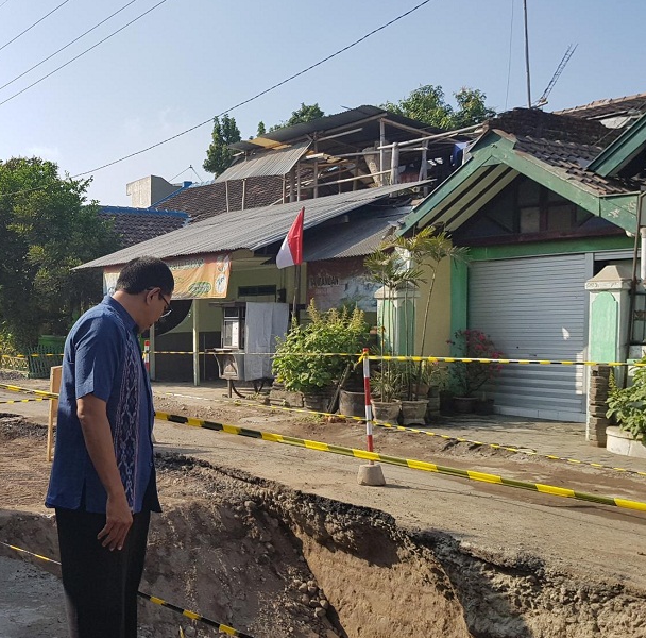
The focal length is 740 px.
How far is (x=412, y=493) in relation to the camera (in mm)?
6534

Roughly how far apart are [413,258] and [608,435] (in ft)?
12.6

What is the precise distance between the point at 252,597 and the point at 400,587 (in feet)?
3.68

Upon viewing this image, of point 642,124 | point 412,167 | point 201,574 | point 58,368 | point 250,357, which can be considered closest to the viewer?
point 201,574

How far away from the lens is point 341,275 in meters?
13.5

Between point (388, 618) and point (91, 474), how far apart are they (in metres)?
3.31

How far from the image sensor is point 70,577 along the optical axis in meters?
2.87

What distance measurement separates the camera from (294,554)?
617 centimetres

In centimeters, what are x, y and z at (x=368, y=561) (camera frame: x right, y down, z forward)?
(35, 186, 569)

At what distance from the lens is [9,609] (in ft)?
12.7

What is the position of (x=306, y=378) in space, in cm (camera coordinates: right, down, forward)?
(-25, 88, 1113)

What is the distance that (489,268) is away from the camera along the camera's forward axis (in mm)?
11640

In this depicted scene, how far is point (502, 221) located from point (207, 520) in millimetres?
7136

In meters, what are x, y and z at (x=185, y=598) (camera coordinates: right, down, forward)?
(-0.99, 2.01, 5.33)

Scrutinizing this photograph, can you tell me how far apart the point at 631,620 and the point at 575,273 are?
7.03 meters

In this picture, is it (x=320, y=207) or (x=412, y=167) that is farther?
(x=412, y=167)

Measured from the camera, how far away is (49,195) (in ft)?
66.2

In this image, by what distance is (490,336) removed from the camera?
38.1ft

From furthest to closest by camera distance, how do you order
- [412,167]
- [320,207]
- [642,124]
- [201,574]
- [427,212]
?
[412,167], [320,207], [427,212], [642,124], [201,574]

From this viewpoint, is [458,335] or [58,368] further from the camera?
[458,335]

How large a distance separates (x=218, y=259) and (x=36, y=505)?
8292 millimetres

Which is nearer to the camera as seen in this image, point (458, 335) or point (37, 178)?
point (458, 335)

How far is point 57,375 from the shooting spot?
7783mm
